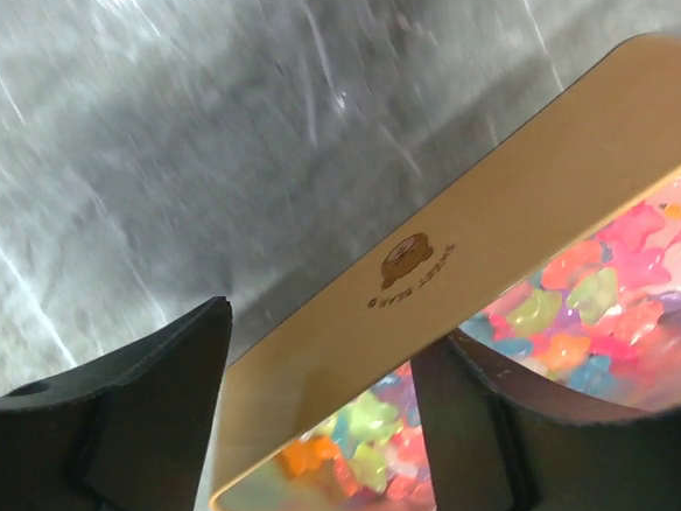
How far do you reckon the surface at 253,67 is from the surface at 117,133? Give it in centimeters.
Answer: Approximately 4.1 cm
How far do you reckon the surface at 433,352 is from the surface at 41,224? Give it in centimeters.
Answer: Approximately 11.9 cm
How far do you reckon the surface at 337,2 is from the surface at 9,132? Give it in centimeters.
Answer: Approximately 9.2 cm
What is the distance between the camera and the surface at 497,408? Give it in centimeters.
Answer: Approximately 7.1 cm
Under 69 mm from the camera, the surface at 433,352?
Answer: No
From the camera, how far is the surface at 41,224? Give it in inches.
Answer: Approximately 5.3 in
